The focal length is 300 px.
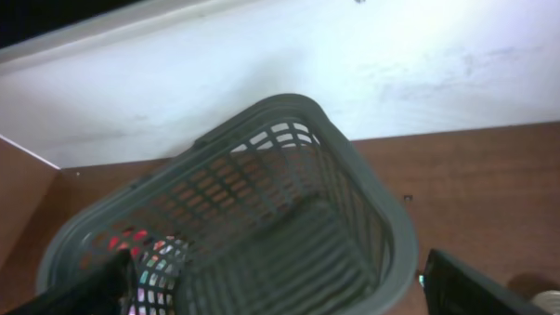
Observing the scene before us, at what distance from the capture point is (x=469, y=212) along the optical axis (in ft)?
1.71

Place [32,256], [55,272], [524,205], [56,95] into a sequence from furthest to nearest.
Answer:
[32,256] → [56,95] → [524,205] → [55,272]

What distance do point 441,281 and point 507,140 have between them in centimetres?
62.5

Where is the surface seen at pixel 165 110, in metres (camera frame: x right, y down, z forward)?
(-0.259, -0.108, 0.684)

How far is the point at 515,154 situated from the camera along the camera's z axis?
54.5 centimetres

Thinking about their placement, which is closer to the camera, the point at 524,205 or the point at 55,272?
the point at 55,272

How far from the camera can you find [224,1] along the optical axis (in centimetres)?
44.2

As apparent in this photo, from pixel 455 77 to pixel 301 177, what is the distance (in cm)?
32.1

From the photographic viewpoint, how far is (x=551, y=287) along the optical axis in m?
0.43

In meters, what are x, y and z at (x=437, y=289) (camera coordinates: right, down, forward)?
(0.043, 0.036, 0.081)

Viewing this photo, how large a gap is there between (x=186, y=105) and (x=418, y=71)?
1.530 ft

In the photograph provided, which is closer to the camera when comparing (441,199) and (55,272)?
(55,272)

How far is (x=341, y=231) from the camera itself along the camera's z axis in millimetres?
547

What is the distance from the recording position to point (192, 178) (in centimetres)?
53.4

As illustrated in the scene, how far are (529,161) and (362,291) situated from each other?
1.249ft

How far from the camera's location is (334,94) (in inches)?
22.56

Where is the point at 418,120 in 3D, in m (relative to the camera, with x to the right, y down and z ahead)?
(0.278, -0.075, 0.600)

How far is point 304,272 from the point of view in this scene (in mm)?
532

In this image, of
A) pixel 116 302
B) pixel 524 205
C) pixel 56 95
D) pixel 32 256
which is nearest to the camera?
pixel 116 302

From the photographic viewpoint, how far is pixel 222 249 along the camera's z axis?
2.014 ft

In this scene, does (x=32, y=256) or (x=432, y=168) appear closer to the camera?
(x=432, y=168)

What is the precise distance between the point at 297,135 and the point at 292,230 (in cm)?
19.4

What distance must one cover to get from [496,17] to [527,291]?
0.40 meters
